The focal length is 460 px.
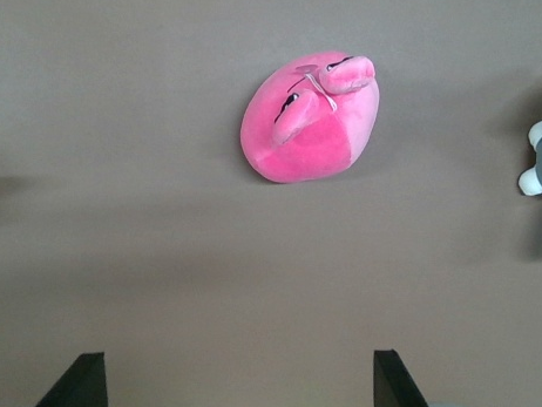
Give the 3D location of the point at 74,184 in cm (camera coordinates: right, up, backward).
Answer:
(-28.0, 2.7, -64.3)

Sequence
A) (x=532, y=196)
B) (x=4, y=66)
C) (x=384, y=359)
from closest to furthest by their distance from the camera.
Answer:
(x=384, y=359), (x=4, y=66), (x=532, y=196)

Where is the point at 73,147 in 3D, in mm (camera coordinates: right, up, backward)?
(-278, 79, -634)

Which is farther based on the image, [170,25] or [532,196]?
[532,196]

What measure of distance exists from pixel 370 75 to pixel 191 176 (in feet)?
0.983

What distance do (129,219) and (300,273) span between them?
26.5 centimetres

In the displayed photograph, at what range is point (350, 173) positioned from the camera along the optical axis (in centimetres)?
66.7

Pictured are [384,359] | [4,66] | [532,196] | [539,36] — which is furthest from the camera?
[532,196]

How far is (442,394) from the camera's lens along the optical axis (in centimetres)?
74.2

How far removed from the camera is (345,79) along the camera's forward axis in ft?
1.521

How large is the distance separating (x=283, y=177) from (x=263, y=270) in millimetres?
172

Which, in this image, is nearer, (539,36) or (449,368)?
(539,36)

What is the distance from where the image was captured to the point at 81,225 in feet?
2.148

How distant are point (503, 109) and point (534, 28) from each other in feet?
0.398

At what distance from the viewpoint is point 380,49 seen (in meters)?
0.637

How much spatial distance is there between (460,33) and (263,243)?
41.5 centimetres

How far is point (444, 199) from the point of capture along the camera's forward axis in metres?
0.683

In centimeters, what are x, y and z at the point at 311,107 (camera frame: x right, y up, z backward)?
(4.4, 10.5, -49.2)

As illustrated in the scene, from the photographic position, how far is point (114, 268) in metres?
0.669

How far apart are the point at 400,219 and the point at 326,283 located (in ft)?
0.482

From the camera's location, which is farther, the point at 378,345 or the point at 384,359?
the point at 378,345

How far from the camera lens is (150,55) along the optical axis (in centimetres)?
61.9

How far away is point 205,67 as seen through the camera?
627 millimetres
